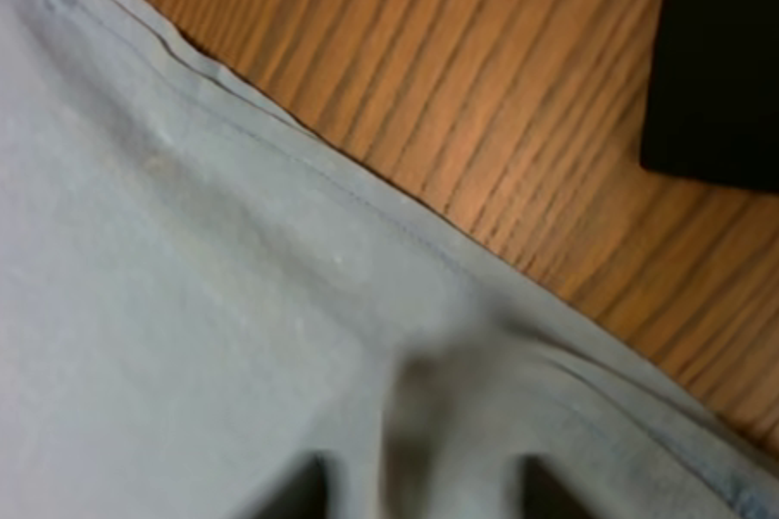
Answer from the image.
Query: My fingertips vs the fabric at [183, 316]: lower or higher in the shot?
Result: Lower.
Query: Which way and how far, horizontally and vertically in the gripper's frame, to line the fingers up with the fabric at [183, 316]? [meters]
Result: Left: 0.089 meters, then down: 0.028 meters.
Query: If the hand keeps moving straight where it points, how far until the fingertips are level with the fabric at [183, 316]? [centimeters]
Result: Approximately 10.9 centimeters.
